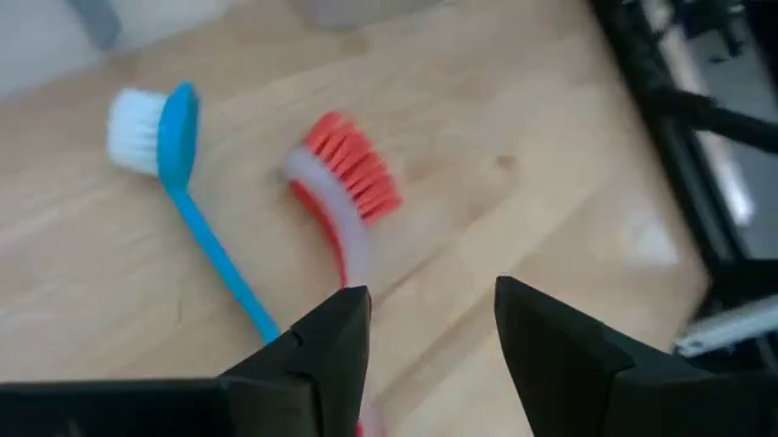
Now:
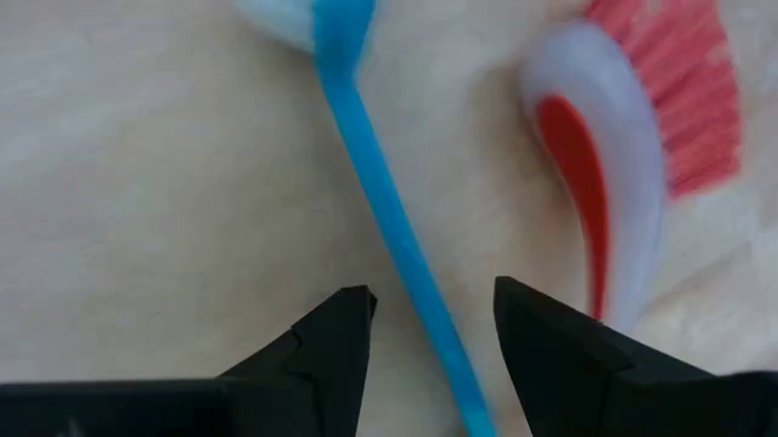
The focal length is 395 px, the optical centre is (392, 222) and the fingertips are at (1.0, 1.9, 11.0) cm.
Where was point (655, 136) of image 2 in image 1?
[346, 195]
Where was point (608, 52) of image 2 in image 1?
[312, 159]
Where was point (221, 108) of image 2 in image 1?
[105, 213]
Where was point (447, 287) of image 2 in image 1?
[262, 291]
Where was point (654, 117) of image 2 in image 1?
[343, 185]
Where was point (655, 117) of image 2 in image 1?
[344, 185]
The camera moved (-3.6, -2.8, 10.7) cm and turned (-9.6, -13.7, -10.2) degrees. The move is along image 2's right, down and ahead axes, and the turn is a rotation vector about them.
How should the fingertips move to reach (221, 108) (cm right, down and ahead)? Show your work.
In image 1: (105, 213)
Lens distortion: small, but the parallax is too slight for a reliable depth
Estimated depth ≈ 9.7 cm
Right of the camera = (x - centre x) * depth / focal length = (221 - 392) * 9.7 / 395 = -4.2 cm
Down from the camera = (y - centre y) * depth / focal length = (108 - 222) * 9.7 / 395 = -2.8 cm
Offset = (right, down, depth) - fingertips = (-4.2, -2.8, 9.7) - (1.0, 1.9, 11.0) = (-5.2, -4.7, -1.3) cm
Between the fingers? no
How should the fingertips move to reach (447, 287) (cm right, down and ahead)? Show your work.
In image 1: (262, 291)
Lens distortion: small
With the camera's turn undone = (262, 291) rotated by (9.6, 13.7, 10.2) degrees = (358, 208)
Shift in x = 358 - 447 = -89 px
Pixels from centre = 358 - 392 = -34 px
Depth = (focal length * move right - pixels from centre * move ahead) / shift = (395 * (-3.6) - (-34) * 10.7) / (-89) = (-1422 - (-363.8)) / (-89) = -1058.2 / (-89) = 11.9 cm
Right of the camera = (x - centre x) * depth / focal length = (447 - 392) * 11.9 / 395 = 1.7 cm
Down from the camera = (y - centre y) * depth / focal length = (287 - 222) * 11.9 / 395 = 2.0 cm
Offset = (right, down, depth) - fingertips = (1.7, 2.0, 11.9) - (1.0, 1.9, 11.0) = (0.7, 0.1, 0.9) cm
Between the fingers? maybe
